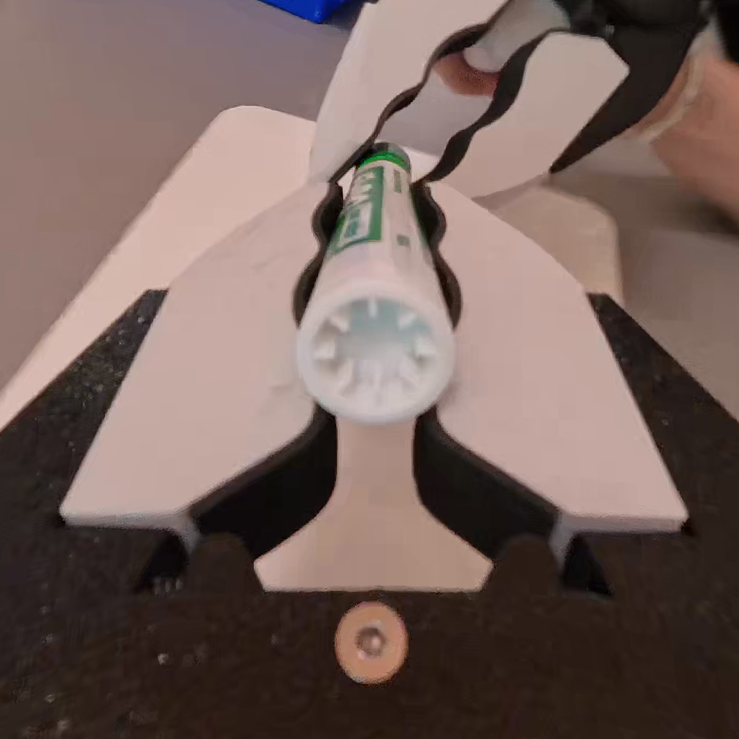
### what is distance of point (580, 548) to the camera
67 millimeters

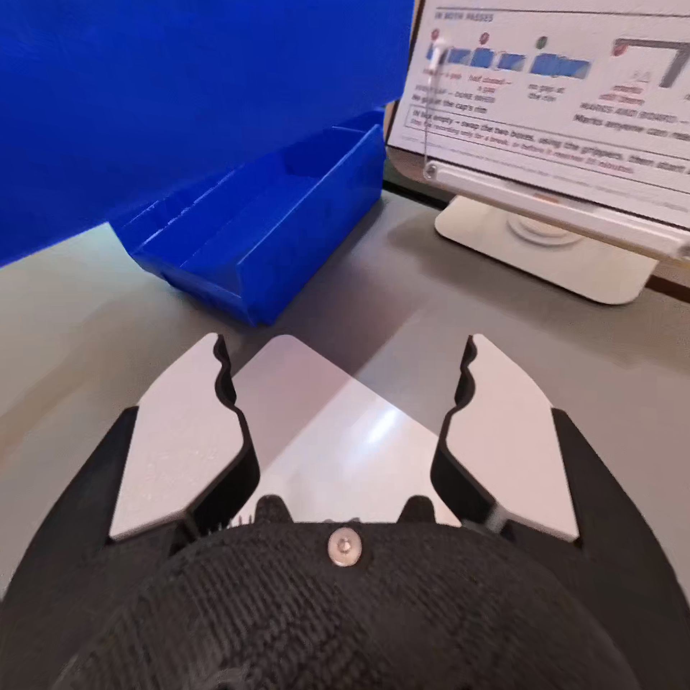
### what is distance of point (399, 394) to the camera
272 millimeters

